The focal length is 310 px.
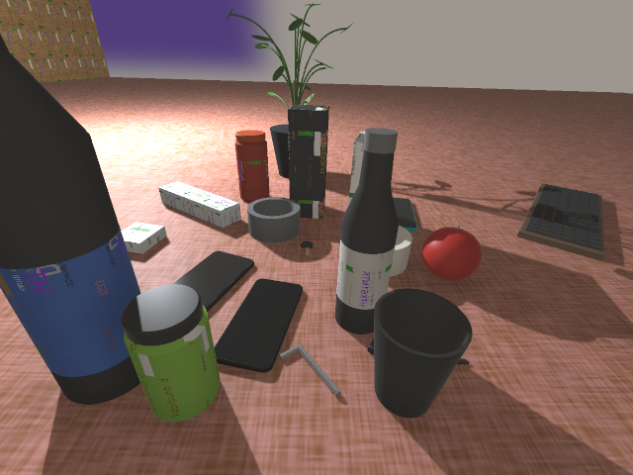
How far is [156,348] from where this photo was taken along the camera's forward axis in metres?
0.23

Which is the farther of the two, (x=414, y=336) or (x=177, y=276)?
(x=177, y=276)

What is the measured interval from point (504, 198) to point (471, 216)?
6.76 inches

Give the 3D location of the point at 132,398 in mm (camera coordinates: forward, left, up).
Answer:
(299, 177, -154)

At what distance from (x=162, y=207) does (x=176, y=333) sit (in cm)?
51.6

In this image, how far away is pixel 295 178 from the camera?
609mm

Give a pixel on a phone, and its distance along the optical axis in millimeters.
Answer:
(259, 326), 373 millimeters

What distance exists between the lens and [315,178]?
1.987ft

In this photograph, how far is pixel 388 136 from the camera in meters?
0.28

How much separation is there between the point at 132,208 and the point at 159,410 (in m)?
0.52

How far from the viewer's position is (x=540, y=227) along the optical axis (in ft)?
1.99

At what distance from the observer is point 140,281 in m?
0.45

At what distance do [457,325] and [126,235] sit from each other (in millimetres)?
519

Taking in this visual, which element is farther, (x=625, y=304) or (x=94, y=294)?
(x=625, y=304)

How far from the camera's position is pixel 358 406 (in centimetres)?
29.8

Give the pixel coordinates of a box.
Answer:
[201,204]

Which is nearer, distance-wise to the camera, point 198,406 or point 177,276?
point 198,406

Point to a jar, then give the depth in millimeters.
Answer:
[172,350], 236 millimeters

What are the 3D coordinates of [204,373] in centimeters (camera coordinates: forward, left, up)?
(26.9, 9.7, -11.7)

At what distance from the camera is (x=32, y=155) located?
0.19 meters
